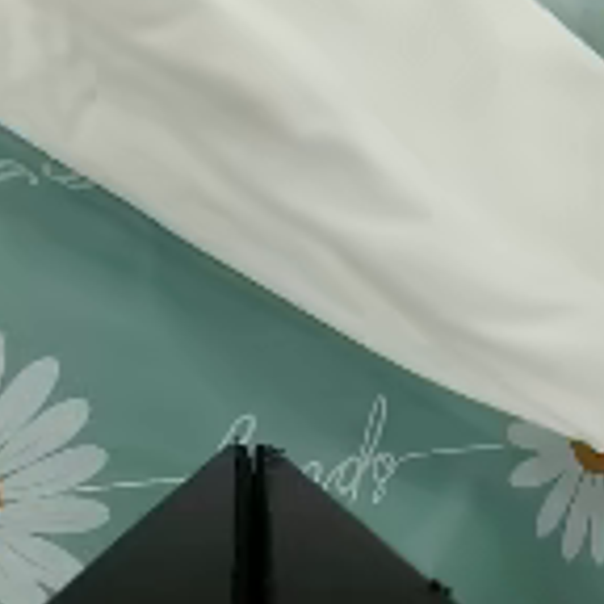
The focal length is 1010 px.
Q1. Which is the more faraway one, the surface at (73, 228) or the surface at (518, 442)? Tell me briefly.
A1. Probably the surface at (518, 442).

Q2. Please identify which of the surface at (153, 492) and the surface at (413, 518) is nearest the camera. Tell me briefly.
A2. The surface at (153, 492), it seems.

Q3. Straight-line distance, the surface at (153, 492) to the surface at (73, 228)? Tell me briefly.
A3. 0.101 m or so.

